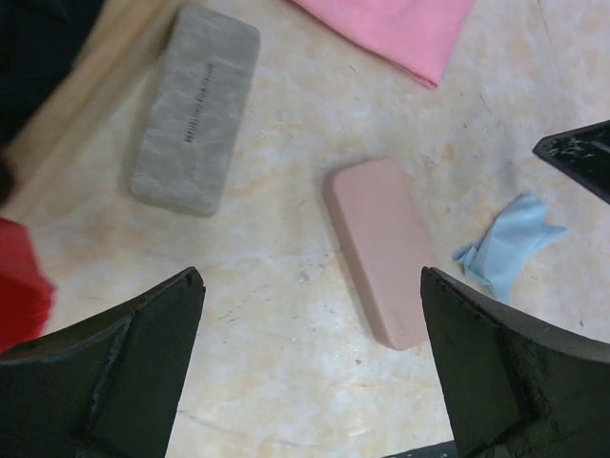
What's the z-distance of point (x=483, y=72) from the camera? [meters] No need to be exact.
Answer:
The distance from the camera to point (x=483, y=72) is 0.40 m.
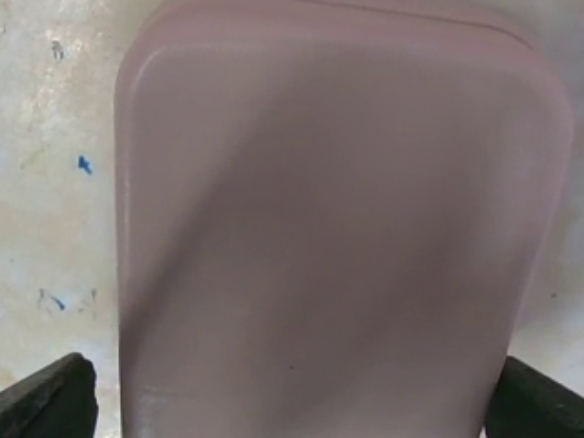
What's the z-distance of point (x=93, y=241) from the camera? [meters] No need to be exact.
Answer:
The distance from the camera to point (x=93, y=241) is 0.15 m.
